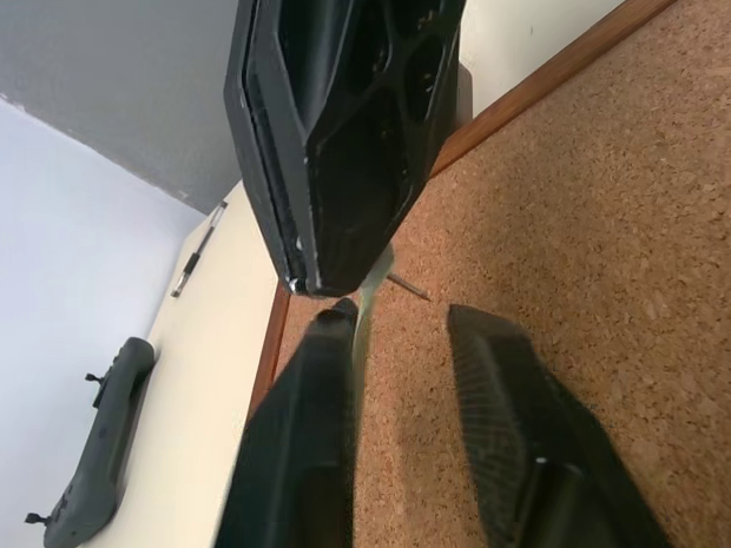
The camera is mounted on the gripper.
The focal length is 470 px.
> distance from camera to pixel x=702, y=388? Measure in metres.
0.099 m
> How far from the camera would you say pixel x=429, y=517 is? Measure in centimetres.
13.6 cm
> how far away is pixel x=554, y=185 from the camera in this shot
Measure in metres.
0.161 m
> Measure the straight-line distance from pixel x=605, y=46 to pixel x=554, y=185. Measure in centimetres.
6.1 cm
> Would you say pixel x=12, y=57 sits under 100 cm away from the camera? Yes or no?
Yes
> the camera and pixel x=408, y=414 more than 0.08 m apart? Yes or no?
Yes
